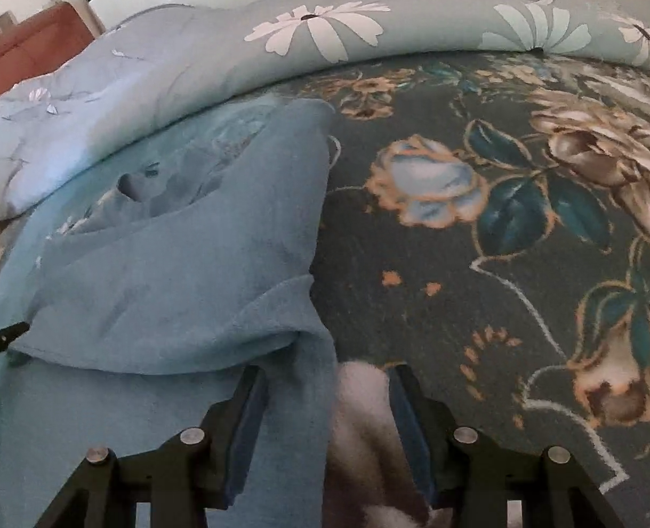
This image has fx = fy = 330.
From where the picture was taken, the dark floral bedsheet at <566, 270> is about 12.3 centimetres away.
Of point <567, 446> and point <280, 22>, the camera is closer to point <567, 446>.
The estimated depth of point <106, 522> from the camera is 4.1 centimetres.
